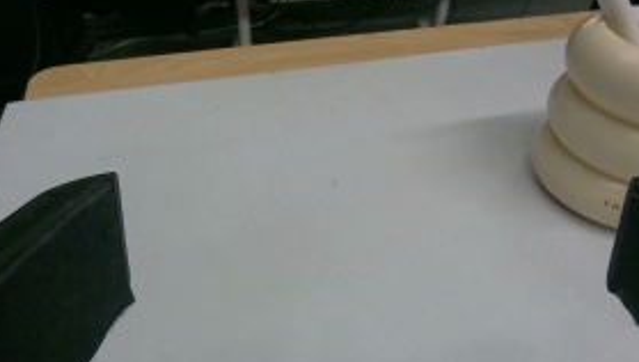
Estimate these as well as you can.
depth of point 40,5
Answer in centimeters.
123.2 cm
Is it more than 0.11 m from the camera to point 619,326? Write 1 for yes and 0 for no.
1
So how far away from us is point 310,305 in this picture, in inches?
9.2 in
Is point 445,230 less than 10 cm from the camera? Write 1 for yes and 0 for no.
0
